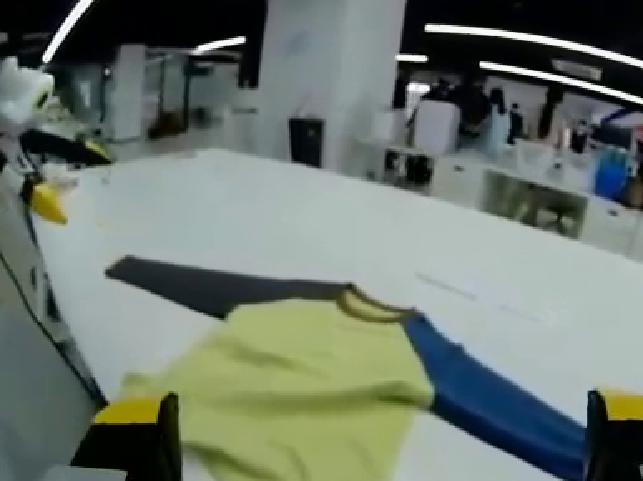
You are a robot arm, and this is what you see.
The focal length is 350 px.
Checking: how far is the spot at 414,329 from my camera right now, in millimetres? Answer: roughly 503 millimetres
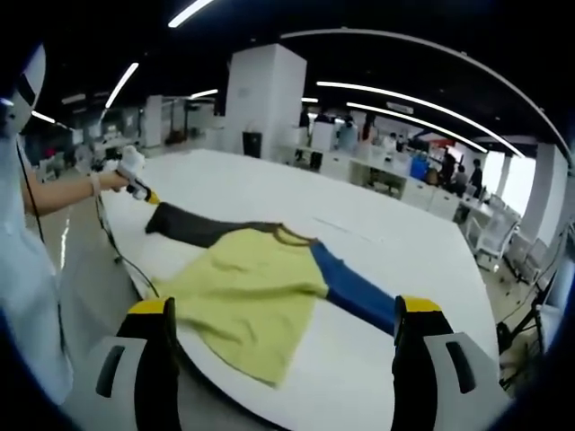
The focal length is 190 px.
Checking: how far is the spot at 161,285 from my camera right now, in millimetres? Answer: roughly 312 millimetres
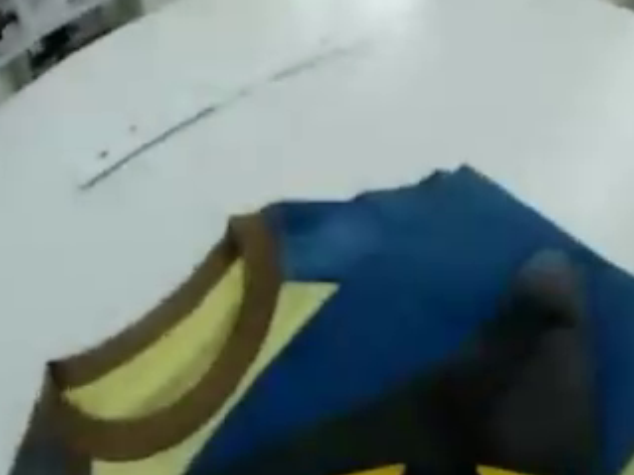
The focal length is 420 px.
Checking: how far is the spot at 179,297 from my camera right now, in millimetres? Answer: roughly 192 millimetres
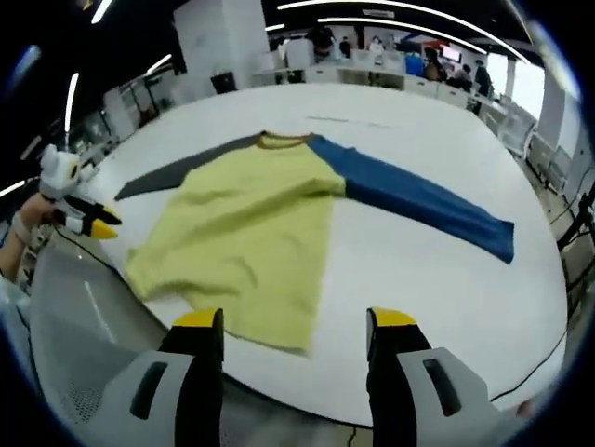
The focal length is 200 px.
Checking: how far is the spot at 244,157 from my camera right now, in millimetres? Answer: roughly 382 millimetres
